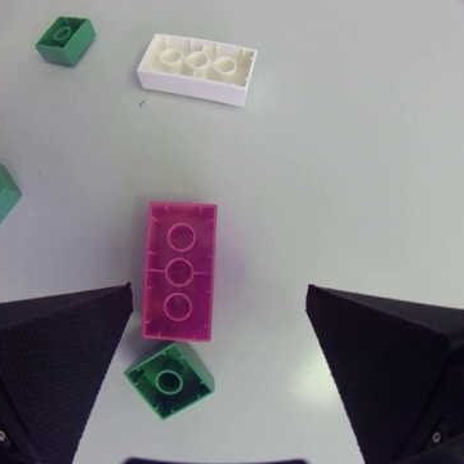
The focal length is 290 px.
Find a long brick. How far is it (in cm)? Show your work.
Position in the image: (179, 268)
Endpoints: (176, 341), (181, 203)
Size in pixels = √((181 − 176)² + (341 − 203)²) = 138 px
Actual size ≈ 6.4 cm
Depth = focal length × actual size / size in pixels = 290 × 6.4 / 138 = 13.4 cm
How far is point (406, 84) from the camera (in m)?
0.18
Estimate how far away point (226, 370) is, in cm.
14.2
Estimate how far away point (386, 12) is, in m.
0.20
